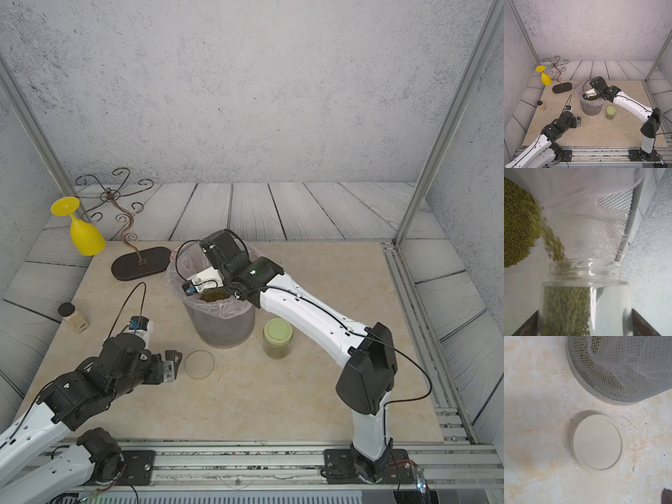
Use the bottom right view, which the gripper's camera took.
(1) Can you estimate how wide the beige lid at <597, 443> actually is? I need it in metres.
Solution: 0.078
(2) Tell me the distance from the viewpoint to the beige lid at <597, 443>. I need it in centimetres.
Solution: 24.1
